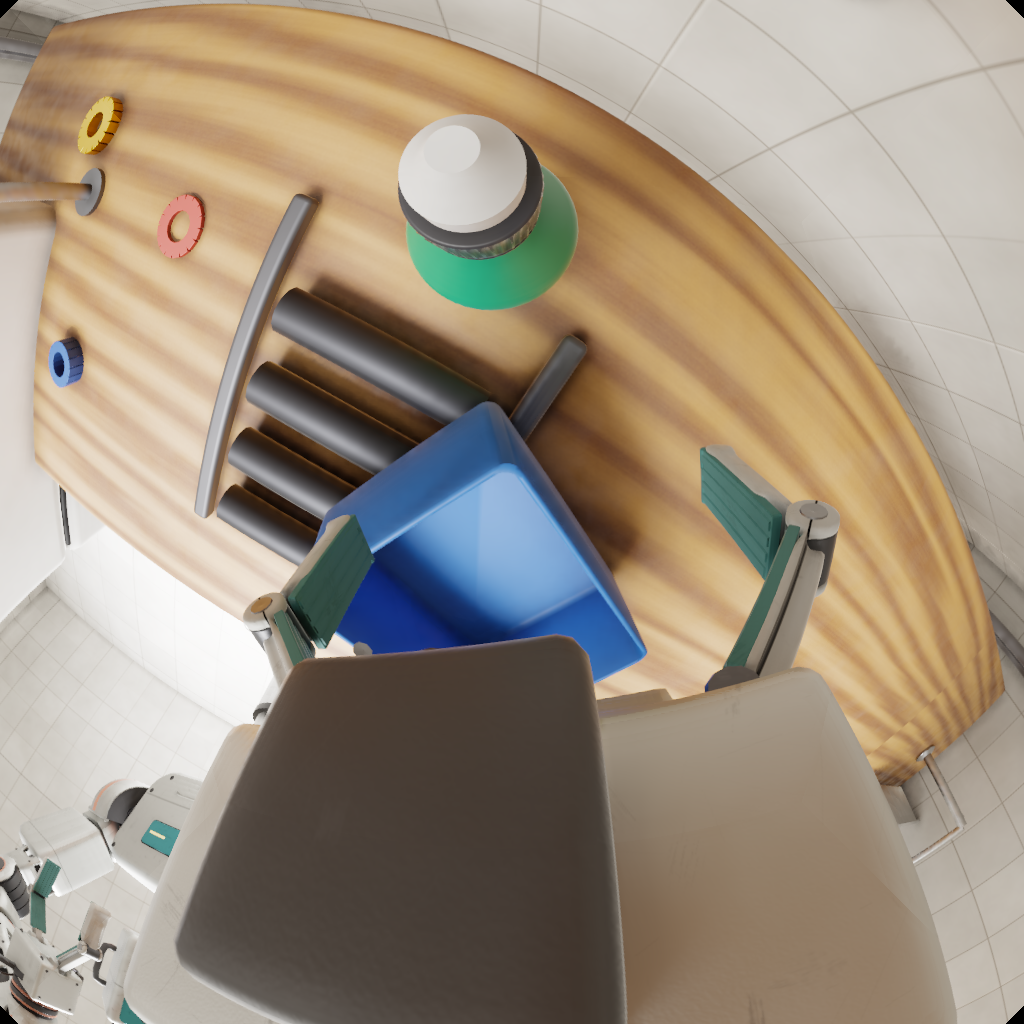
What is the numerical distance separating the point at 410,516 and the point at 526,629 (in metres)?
0.213

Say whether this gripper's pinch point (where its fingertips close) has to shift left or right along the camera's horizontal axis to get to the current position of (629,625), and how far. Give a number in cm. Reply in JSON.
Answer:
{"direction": "right", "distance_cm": 7.2}

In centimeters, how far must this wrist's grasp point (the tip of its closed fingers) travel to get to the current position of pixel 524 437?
13.2

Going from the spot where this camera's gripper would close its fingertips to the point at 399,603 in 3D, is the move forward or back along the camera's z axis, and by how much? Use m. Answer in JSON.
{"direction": "forward", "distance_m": 0.145}

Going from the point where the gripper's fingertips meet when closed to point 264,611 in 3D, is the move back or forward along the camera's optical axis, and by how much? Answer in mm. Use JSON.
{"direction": "back", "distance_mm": 53}

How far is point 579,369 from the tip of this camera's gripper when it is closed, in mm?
156

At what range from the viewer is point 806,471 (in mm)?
315

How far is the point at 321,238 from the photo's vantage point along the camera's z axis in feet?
0.796

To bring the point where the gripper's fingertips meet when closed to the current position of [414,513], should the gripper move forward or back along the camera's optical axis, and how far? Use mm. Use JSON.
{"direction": "forward", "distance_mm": 30}

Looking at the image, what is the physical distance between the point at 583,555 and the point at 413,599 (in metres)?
0.167

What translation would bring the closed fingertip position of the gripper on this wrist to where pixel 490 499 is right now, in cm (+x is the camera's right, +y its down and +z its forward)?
(-2.1, -0.6, 12.9)

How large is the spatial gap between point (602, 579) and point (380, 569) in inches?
6.62

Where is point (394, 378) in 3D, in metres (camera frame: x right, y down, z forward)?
(-0.075, -0.086, 0.259)

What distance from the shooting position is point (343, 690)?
0.113ft

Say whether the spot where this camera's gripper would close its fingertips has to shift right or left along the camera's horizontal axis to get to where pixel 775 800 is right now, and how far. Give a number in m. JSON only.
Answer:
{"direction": "right", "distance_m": 0.022}

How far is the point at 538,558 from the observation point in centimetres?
33.9

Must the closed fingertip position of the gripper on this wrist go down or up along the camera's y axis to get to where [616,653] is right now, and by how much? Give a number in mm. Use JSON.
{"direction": "down", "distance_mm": 111}

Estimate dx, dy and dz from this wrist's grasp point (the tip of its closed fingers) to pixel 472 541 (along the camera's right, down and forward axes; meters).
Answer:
(-0.036, 0.025, 0.147)

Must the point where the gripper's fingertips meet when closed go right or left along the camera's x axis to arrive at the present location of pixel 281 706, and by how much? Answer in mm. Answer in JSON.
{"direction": "left", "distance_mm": 28}

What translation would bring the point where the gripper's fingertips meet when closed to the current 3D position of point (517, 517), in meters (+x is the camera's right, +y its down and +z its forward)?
(-0.002, 0.006, 0.141)
